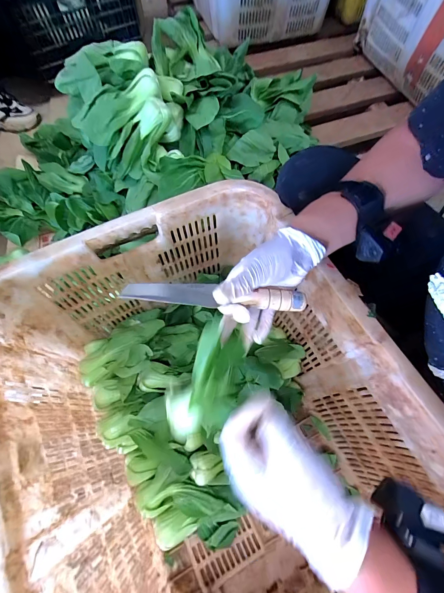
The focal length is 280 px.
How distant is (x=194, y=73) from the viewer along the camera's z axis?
1.846 feet

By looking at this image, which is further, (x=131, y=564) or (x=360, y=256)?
(x=131, y=564)

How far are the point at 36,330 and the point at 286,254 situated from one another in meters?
0.427

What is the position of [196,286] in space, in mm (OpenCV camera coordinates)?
(-28, -12, 311)

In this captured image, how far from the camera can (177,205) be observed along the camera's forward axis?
421 millimetres

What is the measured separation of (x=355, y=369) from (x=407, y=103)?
0.915m

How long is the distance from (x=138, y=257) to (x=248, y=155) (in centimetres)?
30.8

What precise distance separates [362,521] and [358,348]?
0.214 m

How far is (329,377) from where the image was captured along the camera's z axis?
1.675 ft

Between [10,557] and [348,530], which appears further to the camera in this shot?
[10,557]

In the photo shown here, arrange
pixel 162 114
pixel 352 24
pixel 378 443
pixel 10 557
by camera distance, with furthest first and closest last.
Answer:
1. pixel 352 24
2. pixel 162 114
3. pixel 378 443
4. pixel 10 557

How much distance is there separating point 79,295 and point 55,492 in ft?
0.921

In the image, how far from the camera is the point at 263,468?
22.1 centimetres

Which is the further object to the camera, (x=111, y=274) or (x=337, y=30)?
(x=337, y=30)

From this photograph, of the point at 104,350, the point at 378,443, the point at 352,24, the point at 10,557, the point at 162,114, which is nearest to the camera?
the point at 10,557

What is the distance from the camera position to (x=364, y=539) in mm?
195

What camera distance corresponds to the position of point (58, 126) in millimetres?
805

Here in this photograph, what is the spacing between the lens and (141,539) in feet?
1.644

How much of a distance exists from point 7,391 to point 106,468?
253 mm

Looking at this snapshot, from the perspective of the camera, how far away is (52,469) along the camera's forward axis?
0.371 metres

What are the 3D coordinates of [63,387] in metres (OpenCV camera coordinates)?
(-0.275, 0.157, 0.485)

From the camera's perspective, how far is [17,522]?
281mm

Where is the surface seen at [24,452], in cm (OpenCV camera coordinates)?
(-23.3, 18.4, 33.1)
